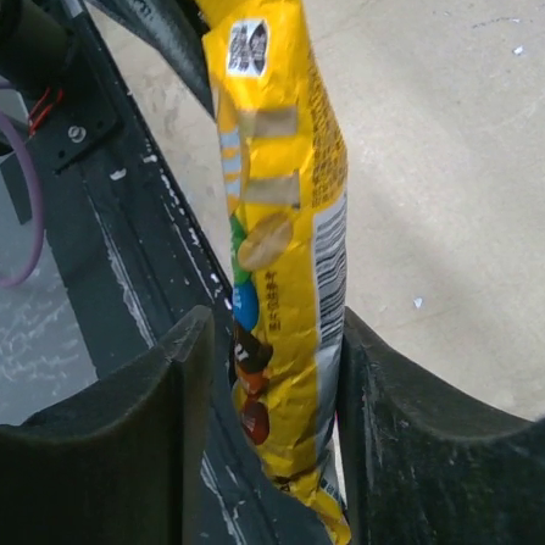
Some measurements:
State the lateral offset of the yellow packet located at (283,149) with respect to the gripper tips. [centimetres]
right 0.3 centimeters
